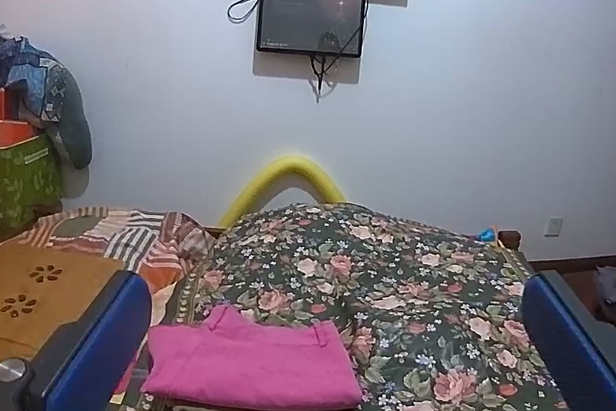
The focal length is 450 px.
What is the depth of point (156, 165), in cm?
177.2
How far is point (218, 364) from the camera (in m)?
0.49
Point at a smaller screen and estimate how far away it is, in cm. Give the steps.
Pixel: (311, 14)
Edge pixels: (256, 15), (364, 25)
Span in the image = √((364 - 256)² + (25 - 15)²) = 108 px
Actual span ≈ 41.0 cm
Depth = focal length · actual span / span in the image = 450 · 41.0 / 108 = 170.8 cm
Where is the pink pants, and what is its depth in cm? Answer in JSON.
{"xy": [255, 368], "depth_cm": 49.9}
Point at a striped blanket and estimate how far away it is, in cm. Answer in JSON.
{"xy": [123, 232], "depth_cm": 110.3}
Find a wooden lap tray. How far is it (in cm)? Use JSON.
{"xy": [14, 313], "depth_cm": 63.4}
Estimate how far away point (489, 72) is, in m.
1.84
